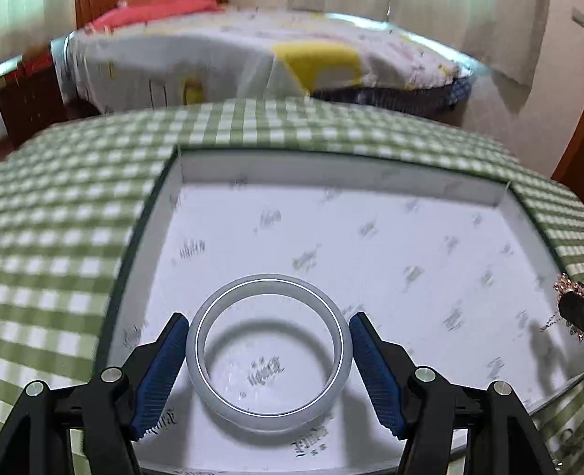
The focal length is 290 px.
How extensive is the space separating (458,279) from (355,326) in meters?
0.13

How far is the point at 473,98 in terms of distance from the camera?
1260 mm

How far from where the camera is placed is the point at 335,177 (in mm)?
232

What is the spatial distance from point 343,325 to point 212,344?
0.225ft

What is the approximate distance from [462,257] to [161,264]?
8.81 inches

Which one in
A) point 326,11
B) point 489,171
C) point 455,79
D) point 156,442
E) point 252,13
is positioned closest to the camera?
point 156,442

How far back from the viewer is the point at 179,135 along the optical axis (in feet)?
0.93

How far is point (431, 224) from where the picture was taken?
224 millimetres

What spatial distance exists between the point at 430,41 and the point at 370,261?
1.67 metres

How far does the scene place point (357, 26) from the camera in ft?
3.86

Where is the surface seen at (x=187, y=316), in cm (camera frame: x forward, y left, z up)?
(14.7, 5.7, -4.3)

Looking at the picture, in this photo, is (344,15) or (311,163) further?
(344,15)

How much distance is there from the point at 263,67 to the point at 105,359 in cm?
43.6

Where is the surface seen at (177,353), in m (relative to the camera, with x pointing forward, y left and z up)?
(0.096, 0.043, -0.044)

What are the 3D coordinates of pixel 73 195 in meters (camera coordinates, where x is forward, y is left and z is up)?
(0.205, 0.200, 0.040)

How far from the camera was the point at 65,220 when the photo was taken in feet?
0.61

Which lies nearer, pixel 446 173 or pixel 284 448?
pixel 284 448

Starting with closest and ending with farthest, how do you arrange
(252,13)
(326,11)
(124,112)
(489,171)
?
(489,171), (124,112), (252,13), (326,11)

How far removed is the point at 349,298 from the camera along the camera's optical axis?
16.8 cm

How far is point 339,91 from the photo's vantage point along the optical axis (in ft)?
1.64

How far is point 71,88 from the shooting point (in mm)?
1390

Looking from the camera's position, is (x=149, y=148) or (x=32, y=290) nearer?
(x=32, y=290)

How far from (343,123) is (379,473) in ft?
1.10
